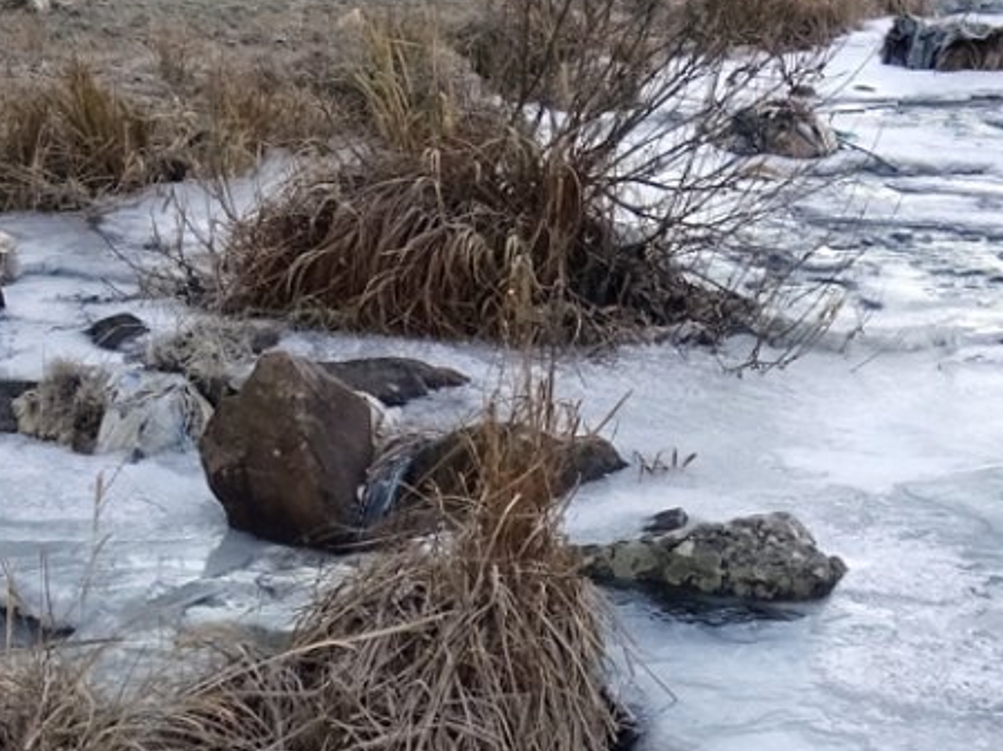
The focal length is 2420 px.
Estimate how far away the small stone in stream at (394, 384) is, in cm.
598.8
